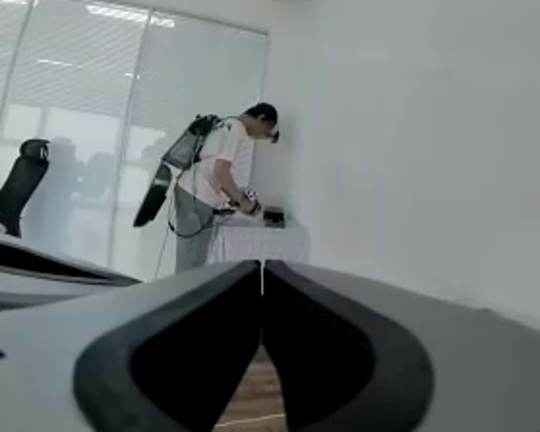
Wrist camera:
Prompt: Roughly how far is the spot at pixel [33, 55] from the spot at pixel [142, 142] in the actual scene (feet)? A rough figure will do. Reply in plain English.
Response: A string stretched from the spot at pixel [33, 55] to the spot at pixel [142, 142] would measure 4 ft.

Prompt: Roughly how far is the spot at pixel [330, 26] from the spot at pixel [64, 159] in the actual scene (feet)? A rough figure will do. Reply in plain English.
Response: A string stretched from the spot at pixel [330, 26] to the spot at pixel [64, 159] would measure 8 ft.

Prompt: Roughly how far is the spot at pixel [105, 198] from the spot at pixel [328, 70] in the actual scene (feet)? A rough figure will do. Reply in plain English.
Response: A string stretched from the spot at pixel [105, 198] to the spot at pixel [328, 70] would measure 6 ft.

